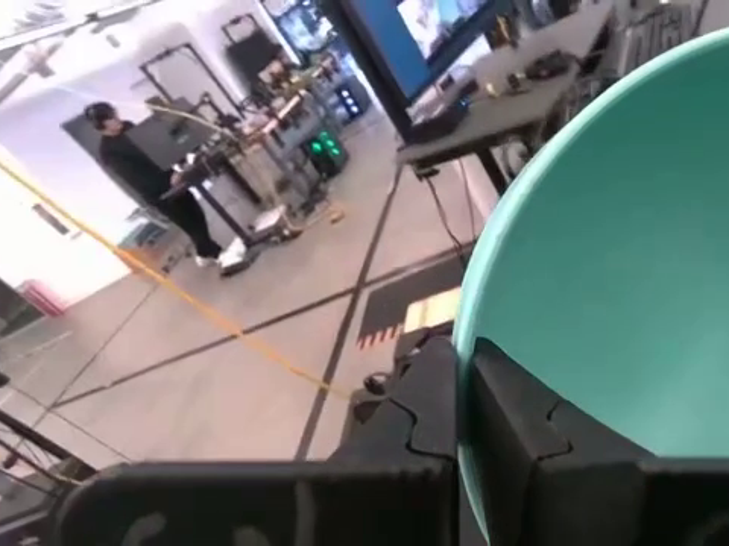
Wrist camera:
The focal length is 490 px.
camera to the spot at pixel (711, 258) longer than camera to the spot at pixel (266, 355)?
Answer: Nope.
Please tell me the depth of the spot at pixel (135, 31) as seen from the camera.
Answer: 5.14 m, roughly.
Compare the depth of the spot at pixel (96, 298) and the spot at pixel (638, 404); which is closer to the camera?
Answer: The spot at pixel (638, 404) is closer.
Would the spot at pixel (231, 231) be farther from the viewpoint than the spot at pixel (134, 376)?
Answer: Yep.
How long would a straight line from the spot at pixel (96, 298) to the spot at pixel (134, 376) be?
Answer: It comes to 2.38 m.
